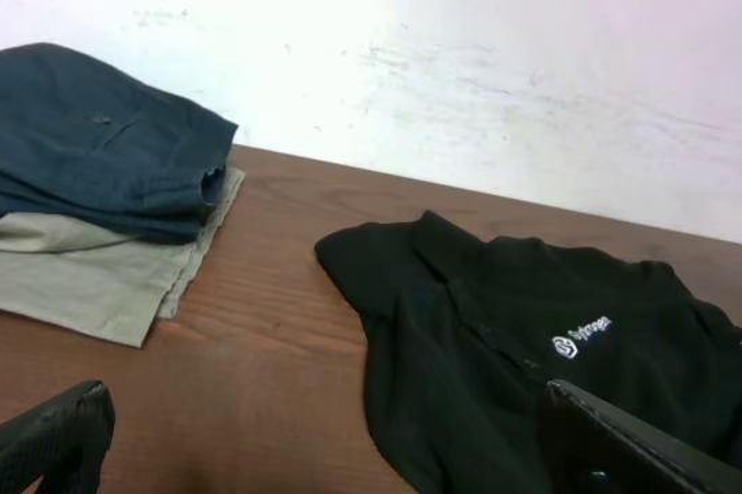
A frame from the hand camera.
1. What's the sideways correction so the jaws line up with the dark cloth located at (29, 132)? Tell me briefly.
Roughly 22.2 cm to the left for the dark cloth located at (29, 132).
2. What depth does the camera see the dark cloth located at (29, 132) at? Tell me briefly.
Roughly 32.9 cm.
